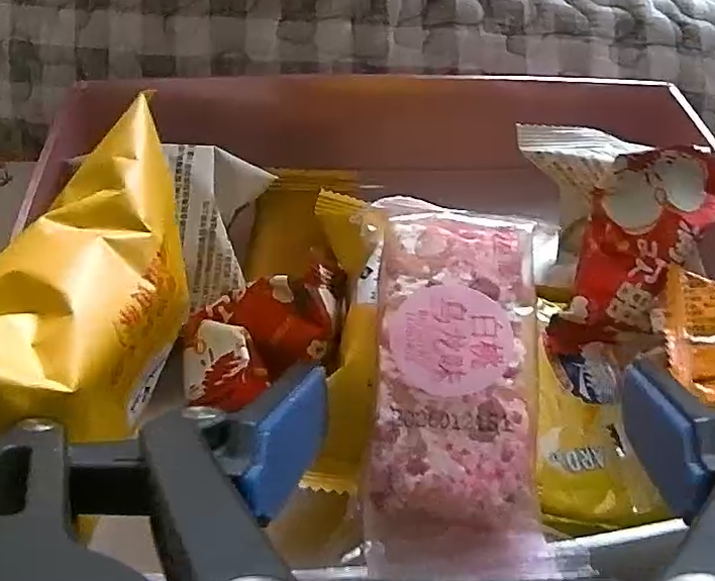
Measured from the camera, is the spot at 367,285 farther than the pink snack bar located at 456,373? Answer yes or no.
Yes.

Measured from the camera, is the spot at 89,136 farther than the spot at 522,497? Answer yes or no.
Yes.

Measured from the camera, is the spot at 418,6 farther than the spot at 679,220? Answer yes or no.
Yes.

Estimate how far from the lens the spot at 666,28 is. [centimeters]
32.2 centimeters.

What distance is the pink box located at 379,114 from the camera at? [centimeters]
29.6 centimeters.

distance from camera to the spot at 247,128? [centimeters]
29.3 centimeters.

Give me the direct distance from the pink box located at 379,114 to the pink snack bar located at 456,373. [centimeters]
16.1 centimeters.

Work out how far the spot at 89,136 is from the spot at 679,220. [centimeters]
21.9 centimeters.

